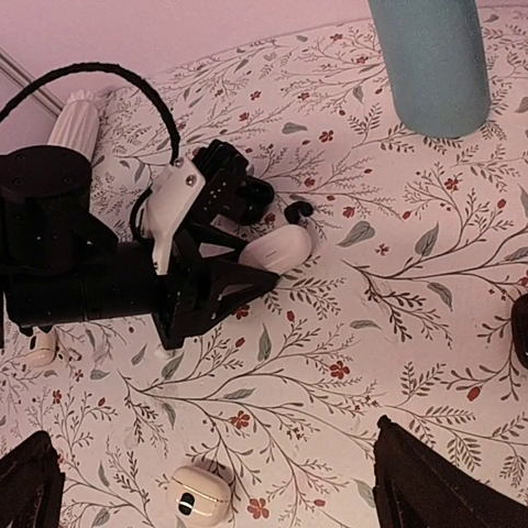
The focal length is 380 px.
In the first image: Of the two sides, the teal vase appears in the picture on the right.
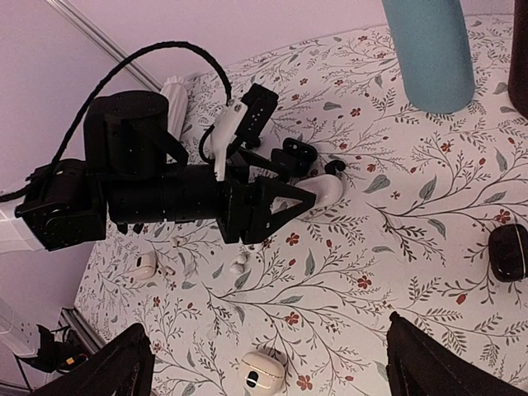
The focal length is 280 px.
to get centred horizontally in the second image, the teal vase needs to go left.
